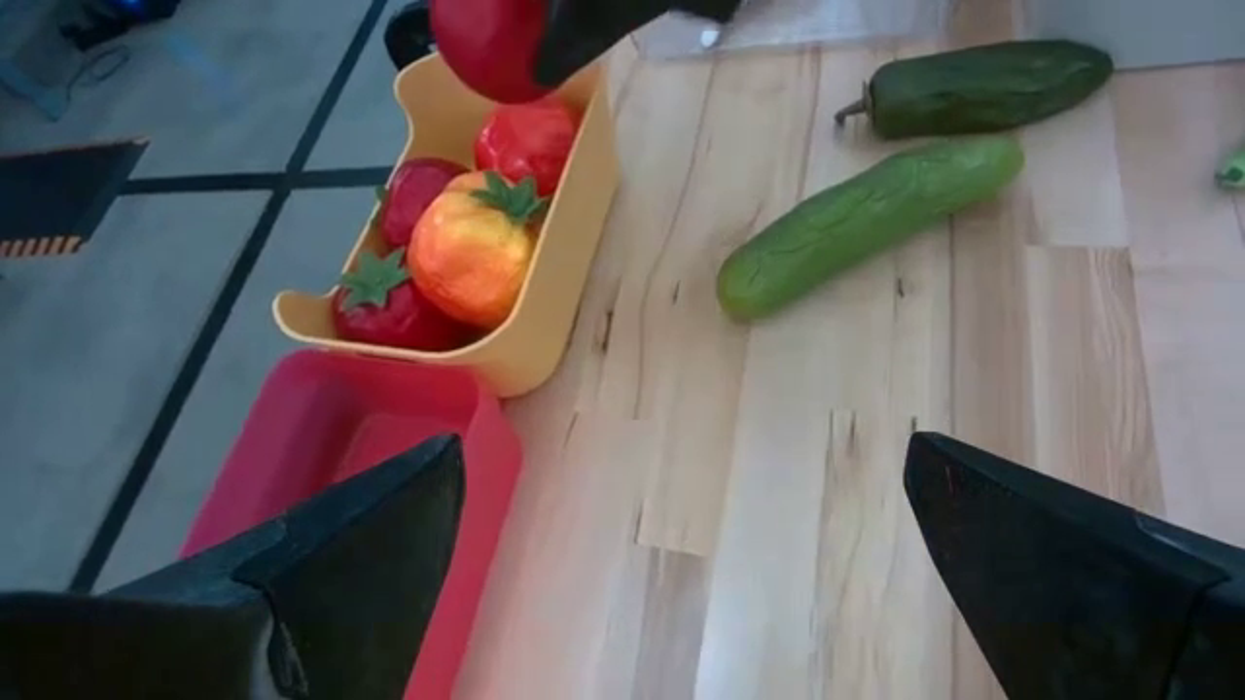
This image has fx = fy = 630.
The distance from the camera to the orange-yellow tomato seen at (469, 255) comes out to 0.295 meters.
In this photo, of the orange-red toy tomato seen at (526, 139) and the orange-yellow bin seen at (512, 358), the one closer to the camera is the orange-yellow bin.
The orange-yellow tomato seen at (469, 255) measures 0.057 meters across.
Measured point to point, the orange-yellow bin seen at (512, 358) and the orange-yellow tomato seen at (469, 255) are 0.052 meters apart.
